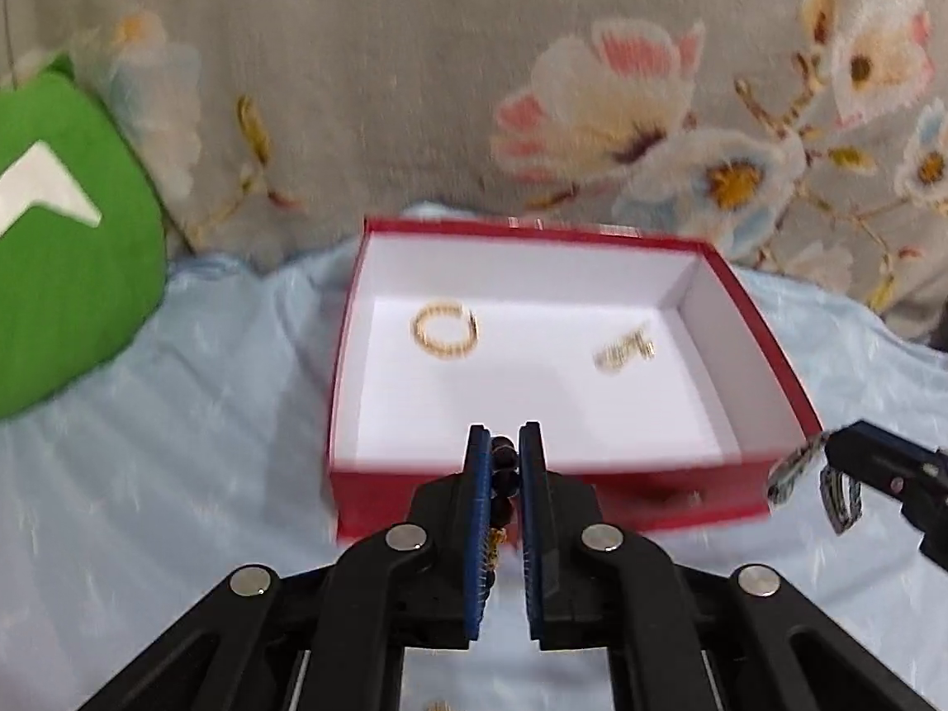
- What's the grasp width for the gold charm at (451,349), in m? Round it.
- About 0.06 metres across.
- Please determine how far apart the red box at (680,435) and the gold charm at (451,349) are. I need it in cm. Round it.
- Close to 21 centimetres.
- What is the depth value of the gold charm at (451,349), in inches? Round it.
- The gold charm at (451,349) sits about 17 inches away.
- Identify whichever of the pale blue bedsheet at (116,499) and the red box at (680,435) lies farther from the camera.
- That's the red box.
